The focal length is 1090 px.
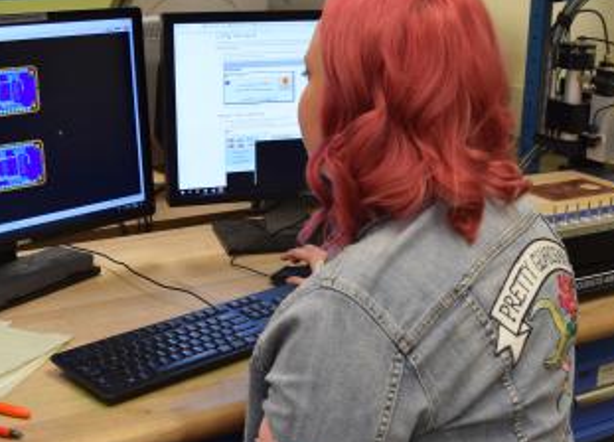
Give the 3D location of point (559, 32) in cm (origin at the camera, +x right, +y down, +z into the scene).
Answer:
(47, -35, 205)

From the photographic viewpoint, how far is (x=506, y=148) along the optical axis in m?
1.12

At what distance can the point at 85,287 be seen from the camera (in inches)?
67.7

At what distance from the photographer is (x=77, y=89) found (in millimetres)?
1697

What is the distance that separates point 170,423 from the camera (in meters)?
1.29

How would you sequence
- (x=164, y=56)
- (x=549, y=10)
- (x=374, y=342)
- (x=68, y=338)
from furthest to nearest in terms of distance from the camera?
(x=549, y=10) > (x=164, y=56) > (x=68, y=338) > (x=374, y=342)

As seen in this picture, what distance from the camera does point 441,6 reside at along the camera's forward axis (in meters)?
1.08

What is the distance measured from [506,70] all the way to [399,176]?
17 centimetres

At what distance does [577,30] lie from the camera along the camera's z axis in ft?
7.89

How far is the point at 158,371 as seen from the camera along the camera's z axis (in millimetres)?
1380

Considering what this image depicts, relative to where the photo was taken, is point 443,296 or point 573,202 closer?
point 443,296

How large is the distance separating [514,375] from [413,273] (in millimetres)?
150

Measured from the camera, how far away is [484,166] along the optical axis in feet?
3.59

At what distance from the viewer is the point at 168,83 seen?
1802mm

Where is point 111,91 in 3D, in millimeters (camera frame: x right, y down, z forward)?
(-309, -204, 1741)

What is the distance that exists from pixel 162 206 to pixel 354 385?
1278 mm

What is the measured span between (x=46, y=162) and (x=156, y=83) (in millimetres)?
562

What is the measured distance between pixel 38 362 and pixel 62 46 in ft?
1.64

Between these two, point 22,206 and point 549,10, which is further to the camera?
point 549,10

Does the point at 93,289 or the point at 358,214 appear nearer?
the point at 358,214

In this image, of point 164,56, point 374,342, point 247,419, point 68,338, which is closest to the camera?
point 374,342

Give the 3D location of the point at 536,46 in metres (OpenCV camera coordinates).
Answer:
(0.47, -0.36, 2.23)

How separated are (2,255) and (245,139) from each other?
18.2 inches
